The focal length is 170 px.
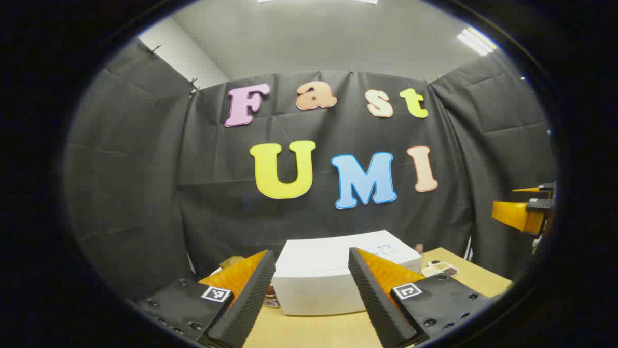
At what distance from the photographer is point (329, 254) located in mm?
488

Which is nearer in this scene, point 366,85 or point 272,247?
point 272,247

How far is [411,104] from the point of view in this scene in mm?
980

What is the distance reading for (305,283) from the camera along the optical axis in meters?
0.357

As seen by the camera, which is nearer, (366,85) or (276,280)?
(276,280)

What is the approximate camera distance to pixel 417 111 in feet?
3.165

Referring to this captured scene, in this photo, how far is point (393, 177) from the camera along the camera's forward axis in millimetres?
867

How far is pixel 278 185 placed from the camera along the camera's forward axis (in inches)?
32.90

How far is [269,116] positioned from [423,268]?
1.307 m

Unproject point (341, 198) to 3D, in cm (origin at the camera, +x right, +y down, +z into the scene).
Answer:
(16.7, 14.2, 83.8)

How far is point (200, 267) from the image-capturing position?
2.323ft

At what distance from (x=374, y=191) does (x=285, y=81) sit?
3.297 feet

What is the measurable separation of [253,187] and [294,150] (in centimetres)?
30.6

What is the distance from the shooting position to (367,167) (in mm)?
880

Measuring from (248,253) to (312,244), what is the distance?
40.1 centimetres

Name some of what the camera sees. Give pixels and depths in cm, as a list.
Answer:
- closed microwave [320, 280]: 35.7 cm

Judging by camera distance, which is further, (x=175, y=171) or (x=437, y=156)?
(x=437, y=156)

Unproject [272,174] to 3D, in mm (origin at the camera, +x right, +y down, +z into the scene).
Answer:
(-188, 4, 845)
